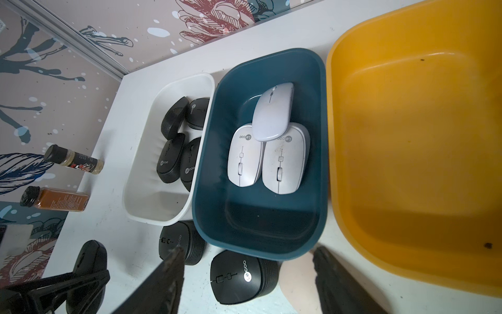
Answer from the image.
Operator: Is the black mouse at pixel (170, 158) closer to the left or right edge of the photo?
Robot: Left
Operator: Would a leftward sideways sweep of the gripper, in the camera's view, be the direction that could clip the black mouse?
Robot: Yes
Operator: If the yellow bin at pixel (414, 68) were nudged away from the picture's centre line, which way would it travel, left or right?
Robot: Right
